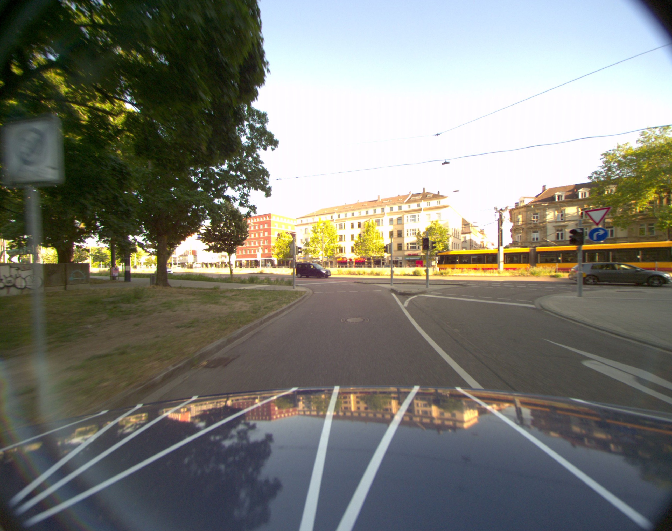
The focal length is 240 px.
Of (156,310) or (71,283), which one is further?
(71,283)

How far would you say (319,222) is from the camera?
210ft

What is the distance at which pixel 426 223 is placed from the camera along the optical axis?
57.2 m

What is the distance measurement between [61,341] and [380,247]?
55575 millimetres

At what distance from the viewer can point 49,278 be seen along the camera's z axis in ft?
36.8

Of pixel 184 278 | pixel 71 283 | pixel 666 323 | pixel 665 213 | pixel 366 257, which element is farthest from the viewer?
pixel 366 257

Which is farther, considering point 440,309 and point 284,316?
point 440,309

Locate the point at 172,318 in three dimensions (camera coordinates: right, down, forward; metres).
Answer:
(-4.94, 1.52, 7.07)

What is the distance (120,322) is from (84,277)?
9951mm

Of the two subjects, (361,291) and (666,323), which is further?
(361,291)

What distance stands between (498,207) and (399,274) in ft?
43.0

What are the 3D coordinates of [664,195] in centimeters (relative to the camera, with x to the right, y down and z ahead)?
(5350, -1191, 3859)

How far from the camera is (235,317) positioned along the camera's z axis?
7262 millimetres

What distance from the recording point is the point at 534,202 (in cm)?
4832

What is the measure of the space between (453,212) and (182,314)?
62.2 meters

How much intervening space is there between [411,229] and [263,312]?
55740 millimetres

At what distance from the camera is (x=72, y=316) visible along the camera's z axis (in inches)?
268

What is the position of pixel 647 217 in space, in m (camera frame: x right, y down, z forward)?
(52.02, -8.40, 39.62)

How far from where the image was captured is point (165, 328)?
20.2 ft

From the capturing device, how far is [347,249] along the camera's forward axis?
68579mm

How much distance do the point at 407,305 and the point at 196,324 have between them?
719 cm

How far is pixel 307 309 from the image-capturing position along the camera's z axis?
8939mm

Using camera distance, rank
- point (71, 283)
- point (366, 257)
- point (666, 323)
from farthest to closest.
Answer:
point (366, 257) → point (71, 283) → point (666, 323)
